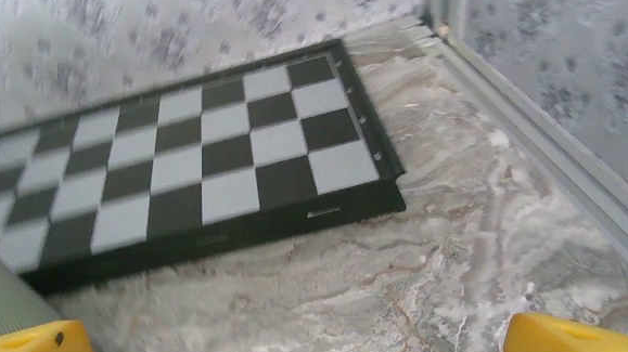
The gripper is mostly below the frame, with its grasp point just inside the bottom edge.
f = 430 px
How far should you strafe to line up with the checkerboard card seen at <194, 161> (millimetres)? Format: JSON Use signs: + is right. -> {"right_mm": -75}
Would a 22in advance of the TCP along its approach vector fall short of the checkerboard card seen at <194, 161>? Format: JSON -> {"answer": false}
